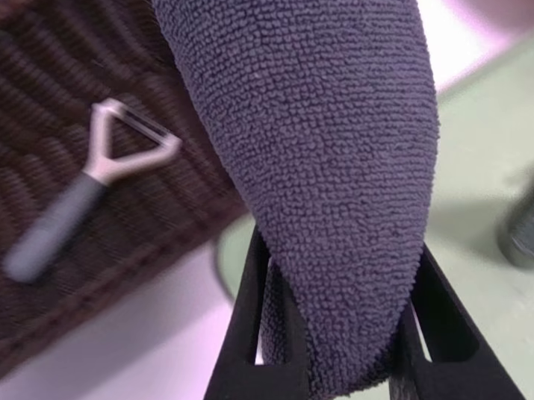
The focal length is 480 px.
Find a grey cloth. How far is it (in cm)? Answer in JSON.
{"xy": [295, 34], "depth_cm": 8.5}
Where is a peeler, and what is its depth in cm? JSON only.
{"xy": [33, 253], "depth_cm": 33.0}
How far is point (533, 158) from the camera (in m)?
0.34
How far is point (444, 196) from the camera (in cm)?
33.6
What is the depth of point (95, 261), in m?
0.35
